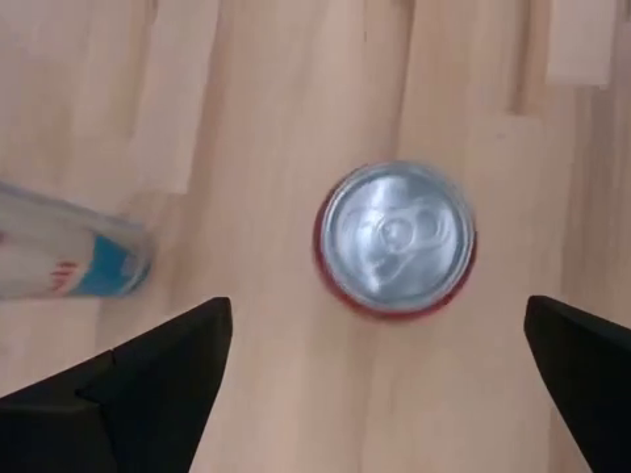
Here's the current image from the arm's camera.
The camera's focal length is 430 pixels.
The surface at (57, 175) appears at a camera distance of 12 inches.
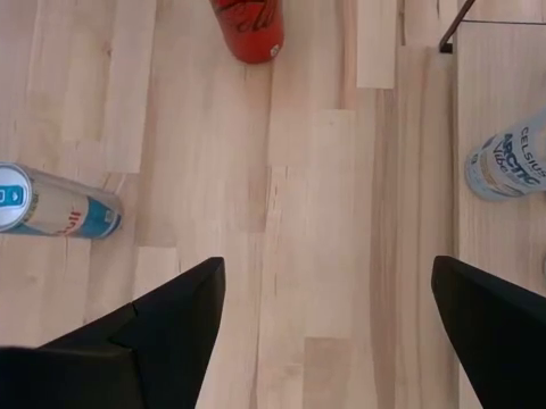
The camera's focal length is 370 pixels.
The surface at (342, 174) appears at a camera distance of 15 inches.
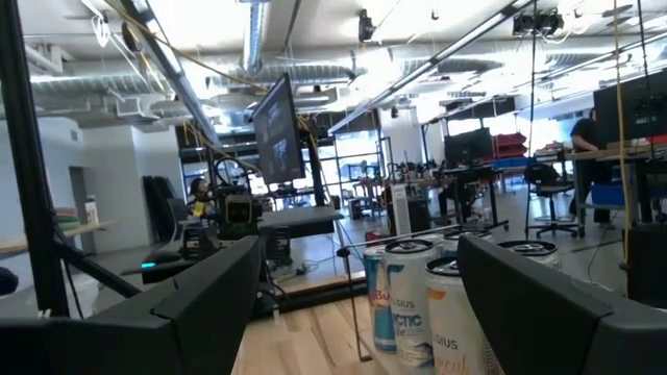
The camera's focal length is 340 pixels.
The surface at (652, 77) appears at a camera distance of 84 inches.
